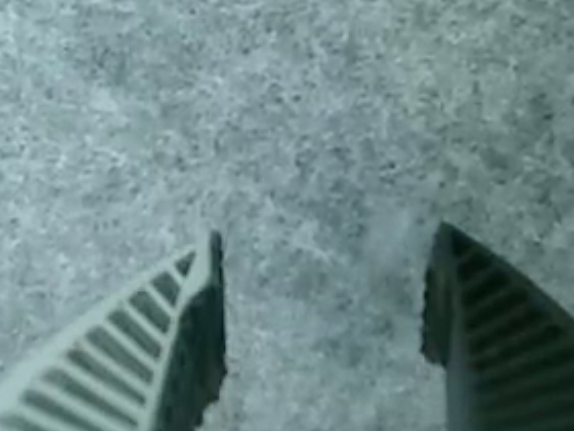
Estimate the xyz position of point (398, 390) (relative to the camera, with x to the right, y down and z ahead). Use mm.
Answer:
(20, 31, 168)

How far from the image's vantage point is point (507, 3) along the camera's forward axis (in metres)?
0.157

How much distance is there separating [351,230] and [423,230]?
13 mm

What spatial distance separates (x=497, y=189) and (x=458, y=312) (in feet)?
0.170

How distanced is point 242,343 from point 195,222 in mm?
23

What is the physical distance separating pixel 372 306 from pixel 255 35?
0.170ft

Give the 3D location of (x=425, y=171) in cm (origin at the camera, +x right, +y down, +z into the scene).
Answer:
(2.4, -0.8, 16.2)

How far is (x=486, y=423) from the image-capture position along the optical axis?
0.097 meters

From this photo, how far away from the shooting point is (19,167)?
160 millimetres

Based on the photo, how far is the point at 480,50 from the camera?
0.520ft

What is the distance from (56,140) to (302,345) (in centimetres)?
5.6

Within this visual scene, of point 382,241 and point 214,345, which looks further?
point 382,241

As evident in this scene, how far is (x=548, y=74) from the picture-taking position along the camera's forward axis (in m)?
0.159

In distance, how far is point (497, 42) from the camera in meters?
0.158

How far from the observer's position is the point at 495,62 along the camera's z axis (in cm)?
15.9

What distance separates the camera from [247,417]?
0.552ft

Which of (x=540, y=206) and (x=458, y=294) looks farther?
(x=540, y=206)

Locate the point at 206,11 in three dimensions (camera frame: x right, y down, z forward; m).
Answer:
(-0.014, -0.035, 0.156)

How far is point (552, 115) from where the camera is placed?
0.161m

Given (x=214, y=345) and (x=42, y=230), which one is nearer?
(x=214, y=345)

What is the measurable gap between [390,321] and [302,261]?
1.9cm
